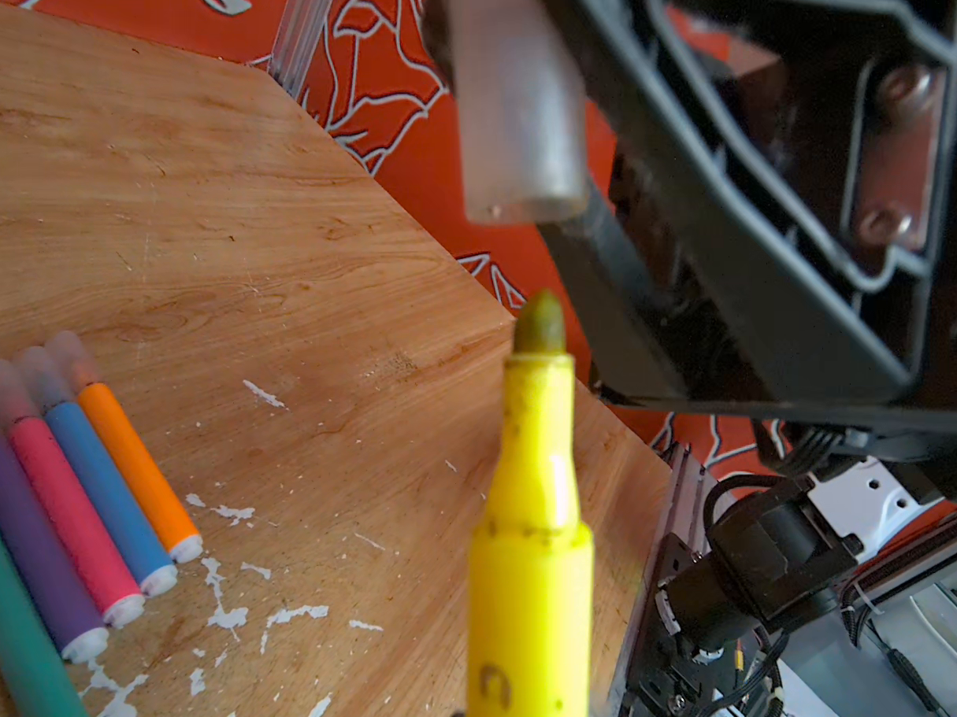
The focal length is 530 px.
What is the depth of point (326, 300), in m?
0.448
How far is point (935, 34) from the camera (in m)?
0.082
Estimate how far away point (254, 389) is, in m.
0.341
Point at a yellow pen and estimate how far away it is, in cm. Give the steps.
Pixel: (530, 571)
Opposite edges: (469, 608), (593, 611)
Apparent size = √((593 − 469)² + (611 − 608)²) = 124 px
Actual size ≈ 1.4 cm
Distance from the camera = focal length × actual size ÷ apparent size = 530 × 1.4 ÷ 124 = 6.0 cm
